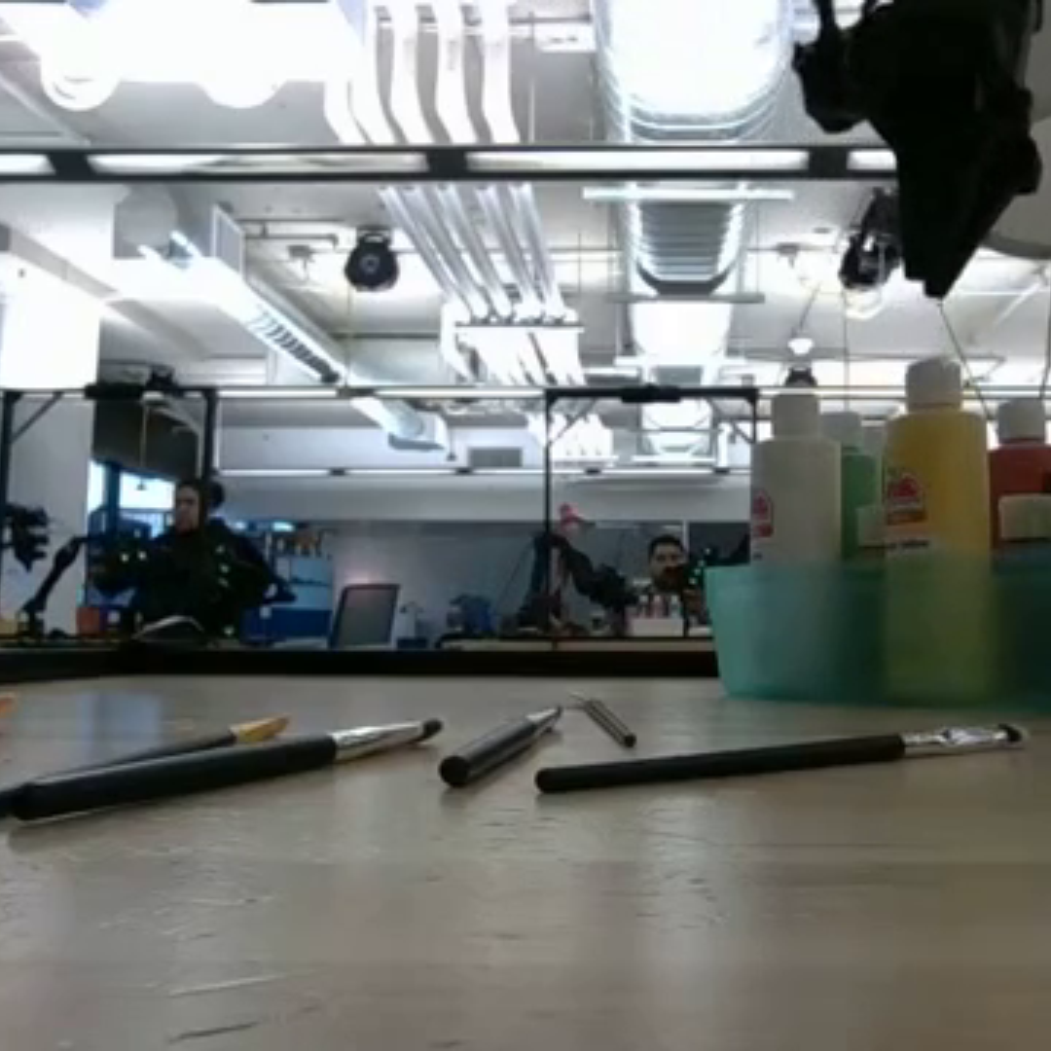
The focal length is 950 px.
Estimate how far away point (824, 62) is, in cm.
46.4
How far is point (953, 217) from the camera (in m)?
0.442
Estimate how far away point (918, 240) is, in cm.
45.3
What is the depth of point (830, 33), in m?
0.459
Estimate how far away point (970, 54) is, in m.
0.380
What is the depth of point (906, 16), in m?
0.391
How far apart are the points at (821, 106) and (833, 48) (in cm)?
3.8
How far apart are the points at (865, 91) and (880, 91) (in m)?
0.070
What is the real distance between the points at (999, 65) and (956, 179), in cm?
5.0
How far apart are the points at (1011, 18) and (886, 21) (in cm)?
8.9
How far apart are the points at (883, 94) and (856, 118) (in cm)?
2.3
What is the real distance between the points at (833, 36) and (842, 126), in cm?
6.6
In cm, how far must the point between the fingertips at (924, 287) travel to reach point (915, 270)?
2.5
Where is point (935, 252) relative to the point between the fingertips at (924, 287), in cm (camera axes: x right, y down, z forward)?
-0.3, -0.9, -3.0
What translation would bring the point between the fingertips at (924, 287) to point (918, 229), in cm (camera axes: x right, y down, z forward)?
-1.1, -2.0, -2.9
